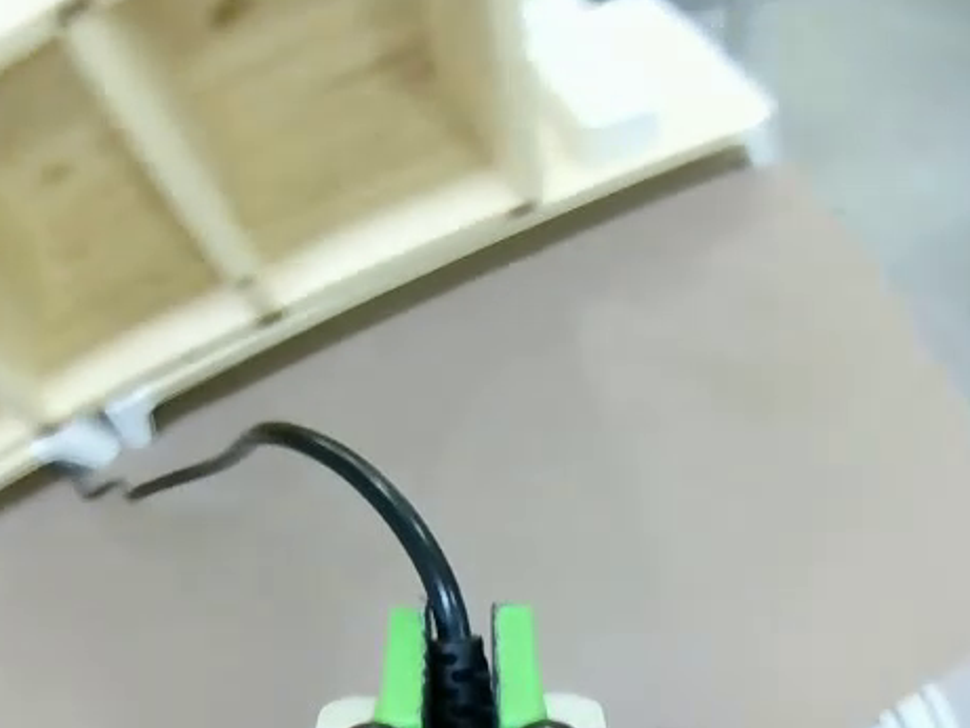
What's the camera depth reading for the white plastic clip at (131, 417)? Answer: That's 53.5 cm.
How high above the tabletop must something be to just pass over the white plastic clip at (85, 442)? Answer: Its top is 5.2 cm up.
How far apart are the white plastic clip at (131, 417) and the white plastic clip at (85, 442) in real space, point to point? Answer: Roughly 4.6 cm.
